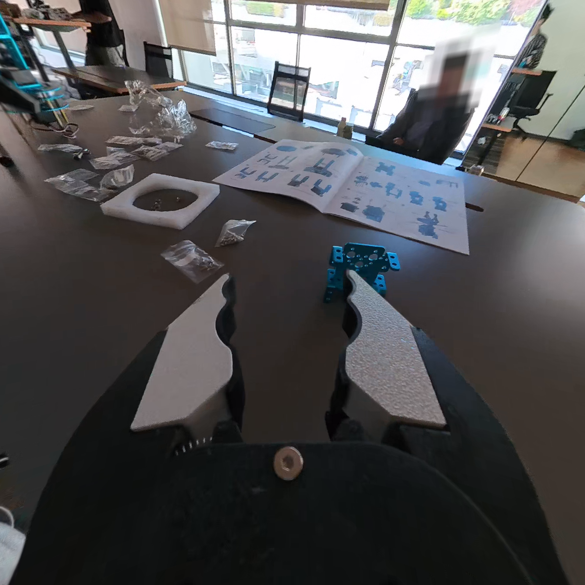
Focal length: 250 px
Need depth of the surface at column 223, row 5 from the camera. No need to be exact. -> approx. 132 inches
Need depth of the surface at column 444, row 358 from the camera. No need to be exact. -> approx. 3 inches
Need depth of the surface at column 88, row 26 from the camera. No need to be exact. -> approx. 112 inches
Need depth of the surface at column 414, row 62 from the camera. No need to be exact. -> approx. 104 inches
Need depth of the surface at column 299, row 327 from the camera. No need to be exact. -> approx. 9 inches
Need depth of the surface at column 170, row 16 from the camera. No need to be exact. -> approx. 147 inches
